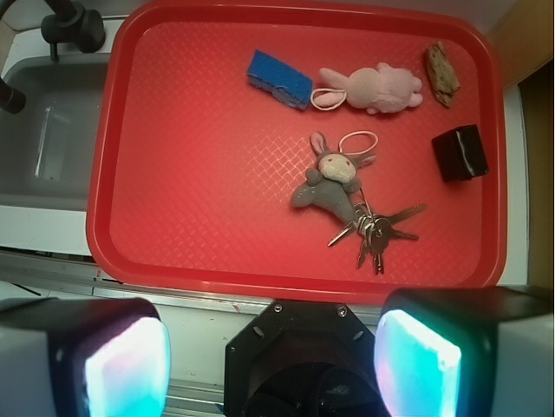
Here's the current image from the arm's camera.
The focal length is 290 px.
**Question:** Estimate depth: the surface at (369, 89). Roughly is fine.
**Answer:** Around 26 centimetres.

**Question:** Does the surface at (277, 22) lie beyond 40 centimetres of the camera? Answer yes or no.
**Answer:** No.

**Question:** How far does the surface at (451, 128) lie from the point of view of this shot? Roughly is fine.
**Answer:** Around 29 centimetres.

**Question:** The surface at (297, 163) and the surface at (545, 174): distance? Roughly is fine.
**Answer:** Around 26 centimetres.

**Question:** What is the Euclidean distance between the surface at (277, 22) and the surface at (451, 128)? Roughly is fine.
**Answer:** Around 22 centimetres.

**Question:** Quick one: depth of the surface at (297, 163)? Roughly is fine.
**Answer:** Around 29 centimetres.

